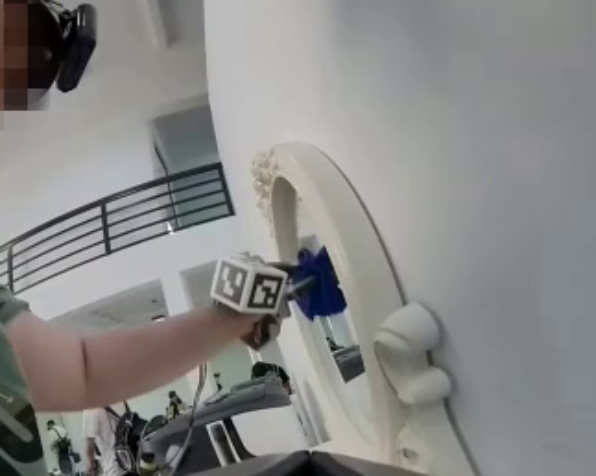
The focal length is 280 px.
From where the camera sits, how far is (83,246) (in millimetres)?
2941

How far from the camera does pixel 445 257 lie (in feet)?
0.684

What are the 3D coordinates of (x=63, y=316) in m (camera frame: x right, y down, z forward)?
(-2.651, 0.720, 2.538)

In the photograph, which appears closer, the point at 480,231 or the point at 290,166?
the point at 480,231

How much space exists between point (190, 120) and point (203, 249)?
6.912ft

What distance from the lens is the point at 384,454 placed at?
27.2 cm

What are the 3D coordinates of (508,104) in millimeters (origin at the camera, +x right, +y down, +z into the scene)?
(111, -80, 131)

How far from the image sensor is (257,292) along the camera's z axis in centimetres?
37.7

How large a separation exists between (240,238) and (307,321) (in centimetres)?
237.7

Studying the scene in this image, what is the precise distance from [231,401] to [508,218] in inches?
46.52

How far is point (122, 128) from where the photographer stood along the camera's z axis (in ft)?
11.983

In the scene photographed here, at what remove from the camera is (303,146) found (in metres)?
0.436

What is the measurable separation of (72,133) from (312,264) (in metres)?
4.745

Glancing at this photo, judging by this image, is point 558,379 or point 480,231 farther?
point 480,231

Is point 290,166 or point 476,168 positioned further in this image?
point 290,166

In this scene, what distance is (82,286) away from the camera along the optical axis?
2.648 m

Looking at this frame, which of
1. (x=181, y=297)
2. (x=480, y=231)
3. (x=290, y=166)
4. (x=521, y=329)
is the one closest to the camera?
(x=521, y=329)

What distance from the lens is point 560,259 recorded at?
0.115m

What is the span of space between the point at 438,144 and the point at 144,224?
3.505m

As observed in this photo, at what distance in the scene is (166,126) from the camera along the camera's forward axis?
12.514 ft

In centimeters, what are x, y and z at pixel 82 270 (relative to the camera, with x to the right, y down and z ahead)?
(-243.1, 23.7, 272.8)

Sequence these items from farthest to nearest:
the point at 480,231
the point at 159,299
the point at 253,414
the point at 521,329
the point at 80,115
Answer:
1. the point at 80,115
2. the point at 159,299
3. the point at 253,414
4. the point at 480,231
5. the point at 521,329

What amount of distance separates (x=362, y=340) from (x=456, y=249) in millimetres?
140
